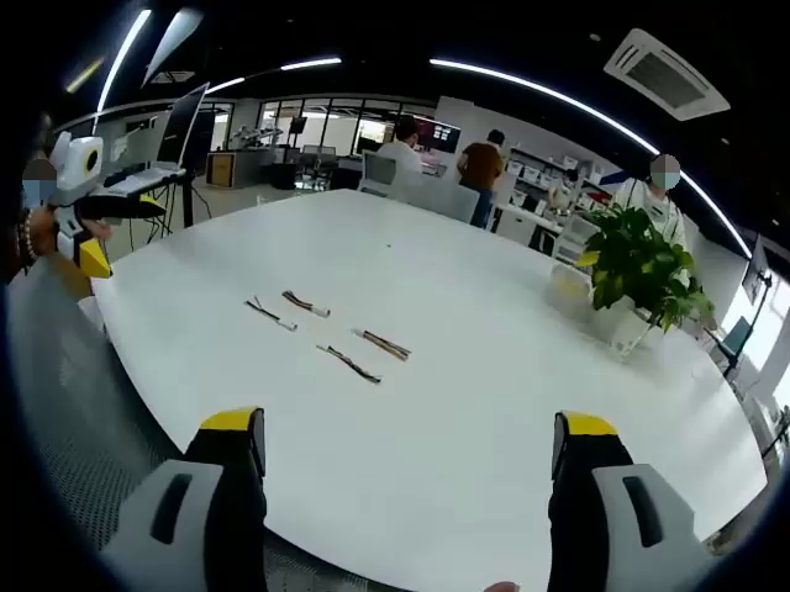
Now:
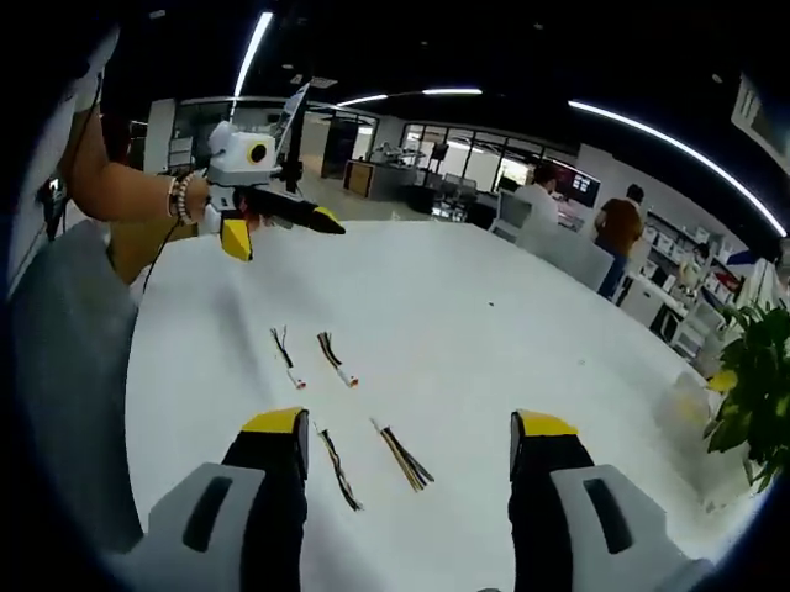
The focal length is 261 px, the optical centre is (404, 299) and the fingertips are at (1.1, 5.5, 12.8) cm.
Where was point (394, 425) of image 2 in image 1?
[368, 328]
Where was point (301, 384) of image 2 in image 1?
[294, 326]
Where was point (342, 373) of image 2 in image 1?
[317, 310]
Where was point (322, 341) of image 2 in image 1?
[288, 296]
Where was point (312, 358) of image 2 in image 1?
[289, 309]
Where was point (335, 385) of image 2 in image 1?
[315, 320]
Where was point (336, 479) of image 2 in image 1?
[352, 369]
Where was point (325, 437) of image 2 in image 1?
[331, 350]
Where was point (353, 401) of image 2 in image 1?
[334, 323]
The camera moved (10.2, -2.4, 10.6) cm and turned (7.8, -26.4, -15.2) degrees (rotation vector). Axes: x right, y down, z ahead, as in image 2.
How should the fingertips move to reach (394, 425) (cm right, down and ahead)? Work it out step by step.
Match in image 1: (368, 328)
Lens distortion: small
With the camera's turn undone = (368, 328) rotated by (-7.8, 26.4, 15.2) degrees = (479, 372)
Shift in x = 479 - 394 = 85 px
Pixels from centre = 479 - 404 = 75 px
Depth = (focal length * move right - pixels from centre * move ahead) / shift = (261 * 10.2 - 75 * 10.6) / 85 = (2662.2 - 795) / 85 = 1867.2 / 85 = 22.0 cm
Right of the camera: about -1.0 cm
Down from the camera: about 11.7 cm
Offset = (right, down, depth) - fingertips = (-1.0, 11.7, 22.0) - (1.1, 5.5, 12.8) = (-2.1, 6.2, 9.2) cm
Would the fingertips close on that exact spot? no
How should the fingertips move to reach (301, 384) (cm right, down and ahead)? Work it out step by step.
Match in image 1: (294, 326)
Lens distortion: small
With the camera's turn undone = (294, 326) rotated by (-7.8, 26.4, 15.2) degrees = (411, 346)
Shift in x = 411 - 301 = 110 px
Pixels from centre = 411 - 404 = 7 px
Depth = (focal length * move right - pixels from centre * move ahead) / shift = (261 * 10.2 - 7 * 10.6) / 110 = (2662.2 - 74.2) / 110 = 2588 / 110 = 23.5 cm
Right of the camera: about -10.2 cm
Down from the camera: about 8.4 cm
Offset = (right, down, depth) - fingertips = (-10.2, 8.4, 23.5) - (1.1, 5.5, 12.8) = (-11.3, 2.9, 10.7) cm
Would the fingertips close on that exact spot? no
